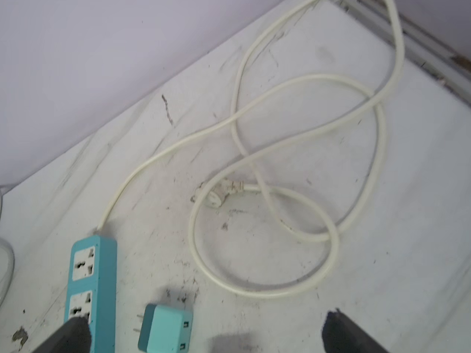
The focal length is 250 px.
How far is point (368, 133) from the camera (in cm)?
26.4
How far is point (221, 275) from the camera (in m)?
0.270
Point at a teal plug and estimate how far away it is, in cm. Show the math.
Location: (165, 334)
Edges: (141, 327), (189, 338)
Apparent span = √((189 − 141)² + (338 − 327)²) = 49 px
True span ≈ 4.9 cm
Depth = focal length × true span / apparent span = 250 × 4.9 / 49 = 25.0 cm
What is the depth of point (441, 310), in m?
0.191
